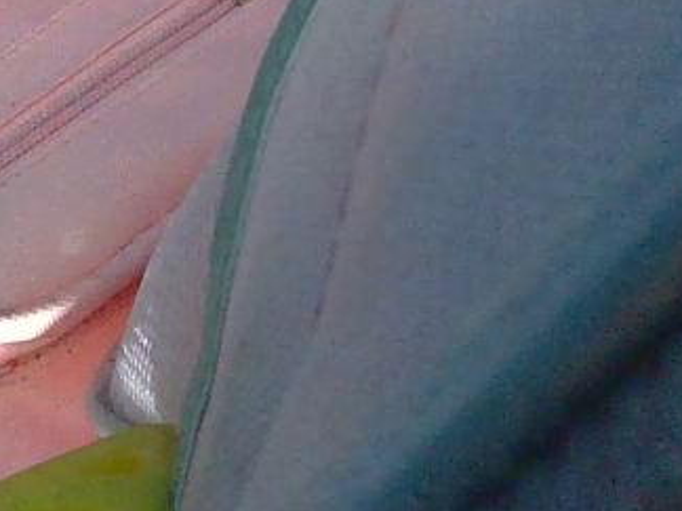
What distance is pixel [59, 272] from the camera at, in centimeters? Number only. 17.6
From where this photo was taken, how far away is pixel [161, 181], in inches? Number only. 7.4
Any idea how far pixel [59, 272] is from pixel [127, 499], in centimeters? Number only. 11.3
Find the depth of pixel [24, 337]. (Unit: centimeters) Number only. 17.2
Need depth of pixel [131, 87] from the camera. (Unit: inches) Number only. 7.7
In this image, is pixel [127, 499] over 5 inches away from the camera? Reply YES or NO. NO.
